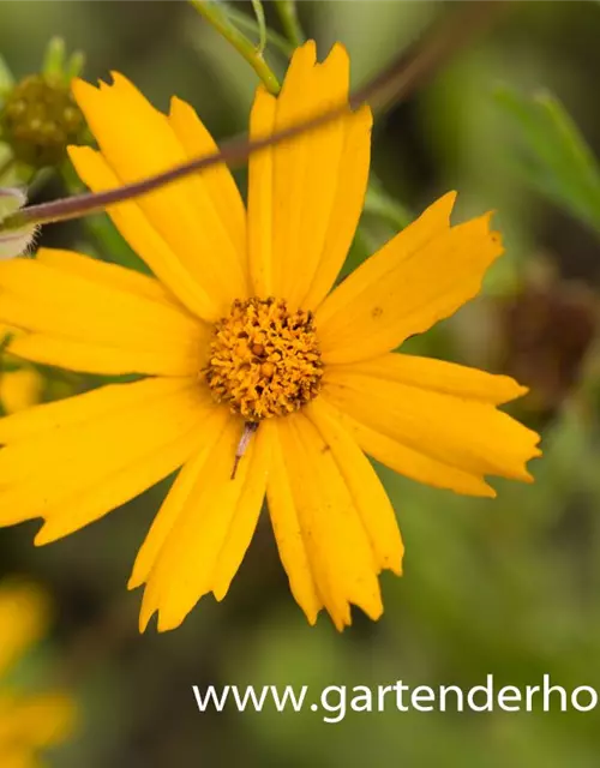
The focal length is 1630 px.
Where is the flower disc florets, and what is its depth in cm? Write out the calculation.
Pixel: (264, 359)
Edge pixels: (259, 420), (268, 299)
Span in the image = sqrt((268 - 259)^2 + (420 - 299)^2) = 121 px
Real span: about 1.1 cm
Depth = focal length * real span / span in the image = 1630 * 1.1 / 121 = 14.8 cm
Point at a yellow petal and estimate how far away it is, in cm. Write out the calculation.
Pixel: (306, 183)
Edge pixels: (292, 305), (313, 43)
Span in the image = sqrt((313 - 292)^2 + (305 - 43)^2) = 263 px
Real span: about 2.3 cm
Depth = focal length * real span / span in the image = 1630 * 2.3 / 263 = 14.3 cm
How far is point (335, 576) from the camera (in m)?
0.141
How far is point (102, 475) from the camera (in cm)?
14.3
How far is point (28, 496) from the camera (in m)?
0.140
